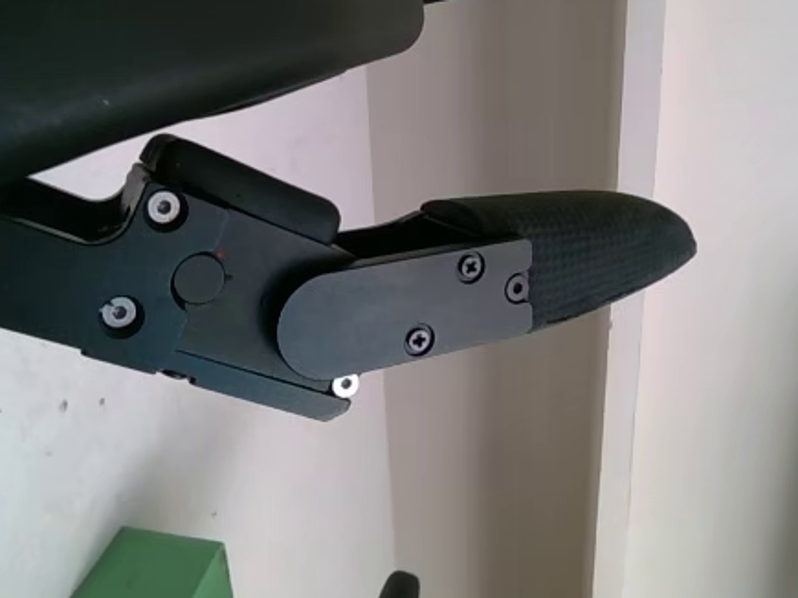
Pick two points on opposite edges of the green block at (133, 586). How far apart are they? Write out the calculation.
Actual size ≈ 5.4 cm
Edge pixels: (79, 586), (230, 586)
Size in the image = 230 - 79 = 151 px
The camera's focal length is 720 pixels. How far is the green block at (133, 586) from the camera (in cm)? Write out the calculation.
Distance from the camera = focal length × actual size / size in the image = 720 × 5.4 / 151 = 25.7 cm
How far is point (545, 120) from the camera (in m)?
0.49
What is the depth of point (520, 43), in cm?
46.9
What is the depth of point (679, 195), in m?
0.49
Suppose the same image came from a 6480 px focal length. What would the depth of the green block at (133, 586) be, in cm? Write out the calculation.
Distance from the camera = focal length × actual size / size in the image = 6480 × 5.4 / 151 = 231.7 cm
